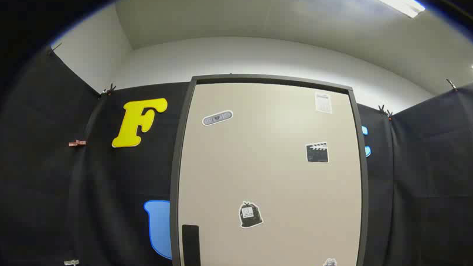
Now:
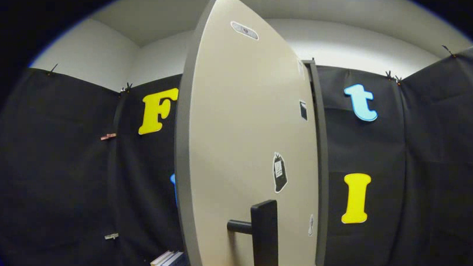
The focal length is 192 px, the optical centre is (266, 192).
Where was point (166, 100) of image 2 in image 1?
[150, 110]
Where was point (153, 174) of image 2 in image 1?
[123, 197]
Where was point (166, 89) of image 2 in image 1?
[152, 98]
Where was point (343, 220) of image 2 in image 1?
hidden
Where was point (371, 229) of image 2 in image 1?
hidden
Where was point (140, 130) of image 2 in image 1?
[115, 142]
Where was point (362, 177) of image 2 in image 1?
hidden
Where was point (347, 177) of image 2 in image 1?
hidden
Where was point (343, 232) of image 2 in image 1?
out of view
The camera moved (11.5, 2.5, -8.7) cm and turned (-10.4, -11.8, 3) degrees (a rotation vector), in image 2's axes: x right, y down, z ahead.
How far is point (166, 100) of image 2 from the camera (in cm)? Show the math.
In image 1: (150, 110)
Lens distortion: too large to triangulate
Depth ~ 82.0 cm
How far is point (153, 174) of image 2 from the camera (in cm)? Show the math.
In image 1: (123, 197)
Lens distortion: too large to triangulate
Depth ~ 88.5 cm
